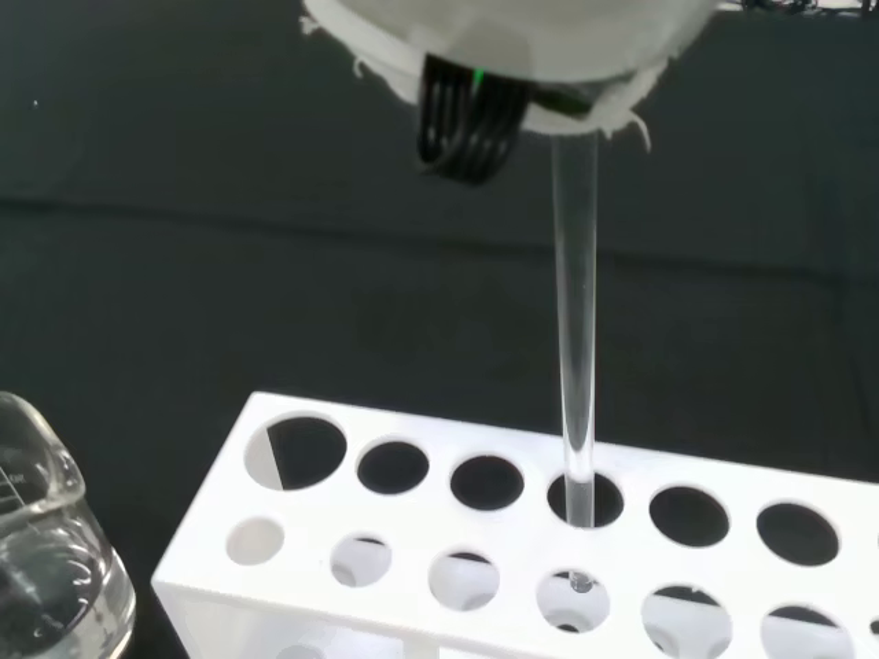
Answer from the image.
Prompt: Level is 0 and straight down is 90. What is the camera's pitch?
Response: roughly 43 deg

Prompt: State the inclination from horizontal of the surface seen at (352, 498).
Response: roughly 1 deg

